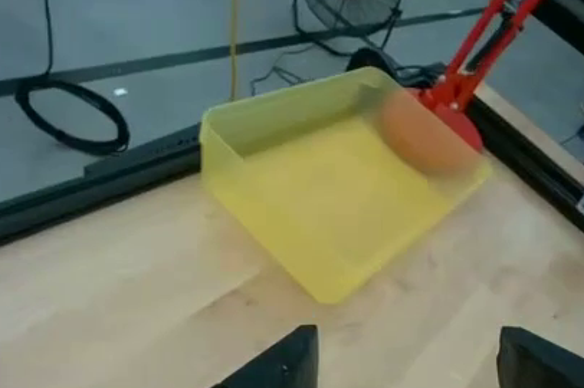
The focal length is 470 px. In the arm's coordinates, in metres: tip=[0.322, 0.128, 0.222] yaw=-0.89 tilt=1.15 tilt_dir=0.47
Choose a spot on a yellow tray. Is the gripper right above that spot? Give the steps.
Yellow tray: at (328, 183)
Spot straight below the gripper: below the image
Gap right in the image ≈ 0.044 m
Gap up in the image ≈ 0.327 m
Image right, in the arm's axes = (cos(yaw), sin(yaw)) = (cos(-0.89), sin(-0.89)) = (0.629, -0.777)
Image up, in the arm's axes = (-sin(yaw), cos(yaw)) = (0.777, 0.629)
Move = gap right * image right + gap up * image up = 0.044 * (0.629, -0.777) + 0.327 * (0.777, 0.629) = (0.282, 0.171) m
New position = tip + move = (0.322, 0.128) + (0.282, 0.171) = (0.604, 0.299) m
Distance to move = sqrt(0.282^2 + 0.171^2) = 0.330 m
Lined up (within 0.02 m)? 0.330 >= 0.02, so no
